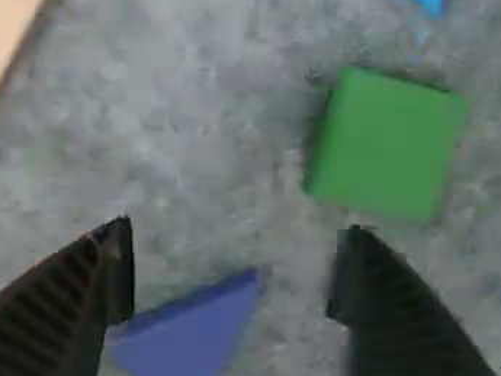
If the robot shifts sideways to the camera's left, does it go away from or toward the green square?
away from
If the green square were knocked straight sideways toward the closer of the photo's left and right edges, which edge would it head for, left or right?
right
